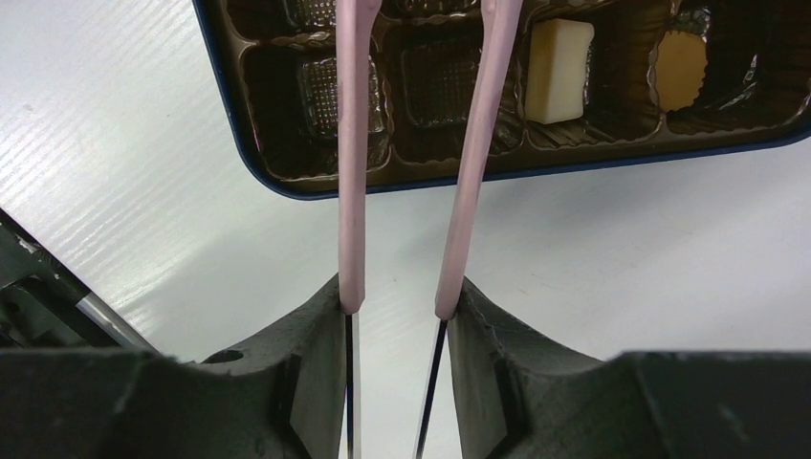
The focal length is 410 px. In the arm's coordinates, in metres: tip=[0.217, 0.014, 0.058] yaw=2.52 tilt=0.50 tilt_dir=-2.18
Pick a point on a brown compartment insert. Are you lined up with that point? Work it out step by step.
Brown compartment insert: pixel (753, 96)
Going straight down, the gripper lands at: (400, 223)
Offset right in the picture ≈ 0.123 m
Offset up in the picture ≈ 0.062 m
Picture right, in the arm's axes = (cos(yaw), sin(yaw)) = (cos(2.52), sin(2.52)) = (-0.813, 0.582)
Picture up, in the arm's axes = (-sin(yaw), cos(yaw)) = (-0.582, -0.813)
Move = offset right × picture right + offset up × picture up = 0.123 × (-0.813, 0.582) + 0.062 × (-0.582, -0.813) = (-0.136, 0.021) m
New position = tip + move = (0.217, 0.014) + (-0.136, 0.021) = (0.081, 0.035) m
Length of the move = √((-0.136)² + 0.021²) = 0.138 m
Lined up (within 0.02 m)? 0.138 ≥ 0.02, so no
